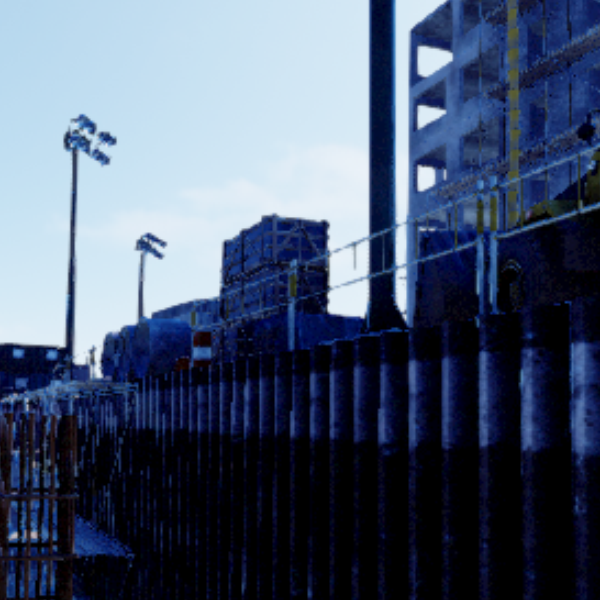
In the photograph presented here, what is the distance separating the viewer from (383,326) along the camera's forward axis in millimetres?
9708

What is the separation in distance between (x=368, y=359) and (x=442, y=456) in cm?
171

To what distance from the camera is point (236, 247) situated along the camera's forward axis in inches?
569

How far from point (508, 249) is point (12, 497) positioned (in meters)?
9.05

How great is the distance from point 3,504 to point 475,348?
15.6 feet

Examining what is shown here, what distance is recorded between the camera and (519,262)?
1131cm

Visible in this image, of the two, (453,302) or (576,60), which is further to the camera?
(576,60)

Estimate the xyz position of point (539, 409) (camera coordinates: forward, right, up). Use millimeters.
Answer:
(6452, 1938, -983)

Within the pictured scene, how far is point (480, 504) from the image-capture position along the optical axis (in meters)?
6.82

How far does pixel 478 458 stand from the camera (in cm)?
711

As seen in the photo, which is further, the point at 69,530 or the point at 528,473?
the point at 528,473

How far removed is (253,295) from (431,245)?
353 cm

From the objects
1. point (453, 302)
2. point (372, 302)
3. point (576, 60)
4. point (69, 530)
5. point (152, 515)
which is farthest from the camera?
point (576, 60)

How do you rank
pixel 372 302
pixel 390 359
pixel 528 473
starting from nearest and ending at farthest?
pixel 528 473 < pixel 390 359 < pixel 372 302

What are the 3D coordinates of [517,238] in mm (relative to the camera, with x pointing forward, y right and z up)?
(11435, 3020, 792)

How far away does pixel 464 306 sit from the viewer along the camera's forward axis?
45.0ft

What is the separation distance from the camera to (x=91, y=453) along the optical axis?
798 inches

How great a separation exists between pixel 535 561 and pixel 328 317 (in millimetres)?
7249

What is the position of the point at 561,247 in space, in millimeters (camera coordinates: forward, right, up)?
(10686, 3374, 606)

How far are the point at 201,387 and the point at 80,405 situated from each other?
10922 mm

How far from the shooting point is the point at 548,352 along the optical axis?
6516 millimetres

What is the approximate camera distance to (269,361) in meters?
10.8

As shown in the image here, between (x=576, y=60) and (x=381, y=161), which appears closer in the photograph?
(x=381, y=161)
